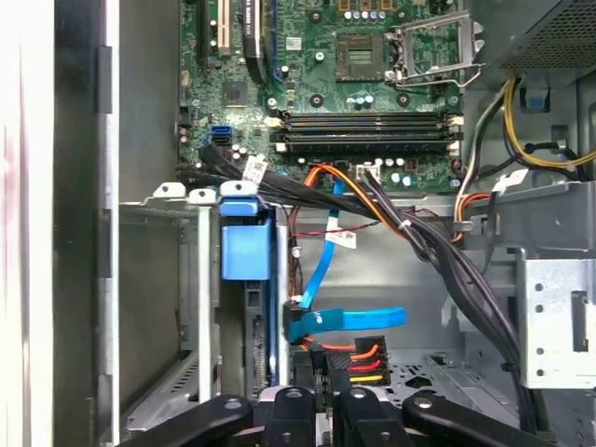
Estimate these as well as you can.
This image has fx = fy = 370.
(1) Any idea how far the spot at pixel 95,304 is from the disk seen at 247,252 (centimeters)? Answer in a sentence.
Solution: Measured point to point, the spot at pixel 95,304 and the disk seen at 247,252 are 7.2 cm apart.
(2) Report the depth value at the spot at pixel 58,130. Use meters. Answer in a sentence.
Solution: Relative to the camera, the spot at pixel 58,130 sits at a depth of 0.165 m.
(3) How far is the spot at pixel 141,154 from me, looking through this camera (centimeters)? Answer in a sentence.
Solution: The estimated depth of the spot at pixel 141,154 from the camera is 24.1 cm.
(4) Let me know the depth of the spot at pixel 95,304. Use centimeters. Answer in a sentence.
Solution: The camera is separated from the spot at pixel 95,304 by 16.6 cm.
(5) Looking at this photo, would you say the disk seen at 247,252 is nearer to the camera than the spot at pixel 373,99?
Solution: yes
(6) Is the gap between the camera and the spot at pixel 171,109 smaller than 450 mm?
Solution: yes
